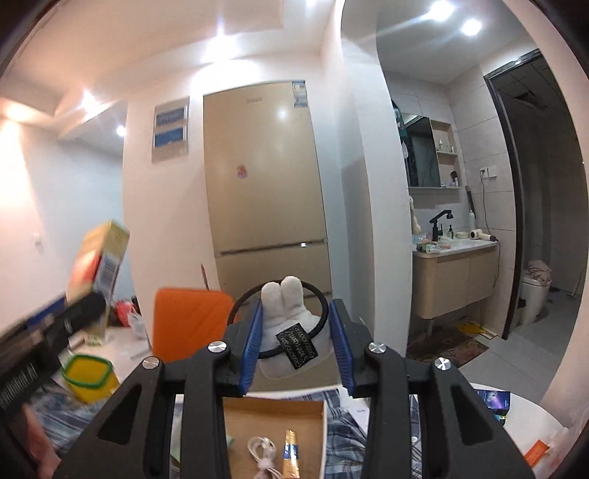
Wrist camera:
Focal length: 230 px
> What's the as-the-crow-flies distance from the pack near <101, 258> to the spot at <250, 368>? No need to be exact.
14 cm
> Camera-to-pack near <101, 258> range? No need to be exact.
12 cm
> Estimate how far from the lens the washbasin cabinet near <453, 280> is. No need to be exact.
115 cm
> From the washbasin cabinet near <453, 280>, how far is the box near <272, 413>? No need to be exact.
132 cm
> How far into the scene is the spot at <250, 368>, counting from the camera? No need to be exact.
8 cm
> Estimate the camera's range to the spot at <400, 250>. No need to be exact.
112 cm
